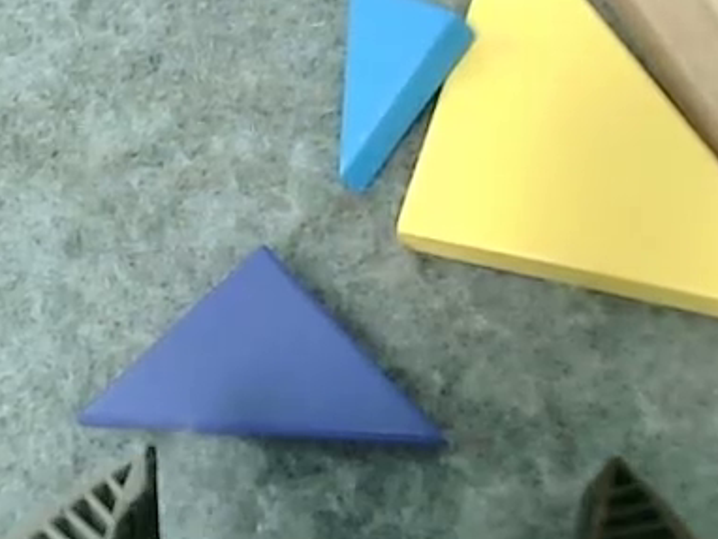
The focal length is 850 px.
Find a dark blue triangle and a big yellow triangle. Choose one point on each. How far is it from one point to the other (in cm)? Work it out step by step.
Dark blue triangle: at (256, 363), depth ≈ 14.8 cm
Big yellow triangle: at (561, 168), depth ≈ 14.6 cm
Offset across the image ≈ 6.2 cm
Depth offset = 14.8 - 14.6 = 0.2 cm
Total distance = √(offset across the image² + depth offset²) = √(6.2² + 0.2²) = 6.2 cm
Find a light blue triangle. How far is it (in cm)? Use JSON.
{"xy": [406, 40], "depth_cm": 15.7}
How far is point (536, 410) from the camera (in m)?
0.143
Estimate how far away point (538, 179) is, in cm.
14.6
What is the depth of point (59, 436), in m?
0.169
